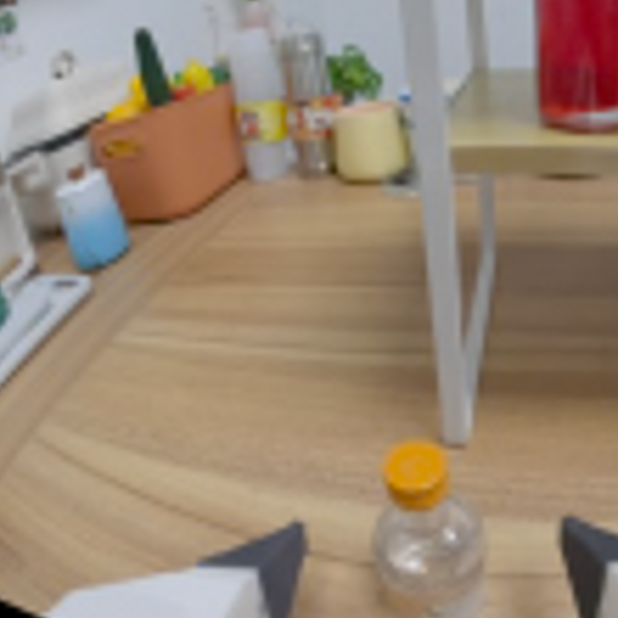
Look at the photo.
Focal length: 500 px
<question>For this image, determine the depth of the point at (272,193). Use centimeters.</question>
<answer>64.4 cm</answer>
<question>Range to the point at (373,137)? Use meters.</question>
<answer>0.560 m</answer>
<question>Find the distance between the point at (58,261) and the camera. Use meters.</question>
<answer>0.631 m</answer>
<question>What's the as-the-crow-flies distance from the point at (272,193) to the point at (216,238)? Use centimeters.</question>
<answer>12.8 cm</answer>
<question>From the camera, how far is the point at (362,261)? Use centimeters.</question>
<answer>43.5 cm</answer>
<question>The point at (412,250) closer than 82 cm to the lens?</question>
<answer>Yes</answer>
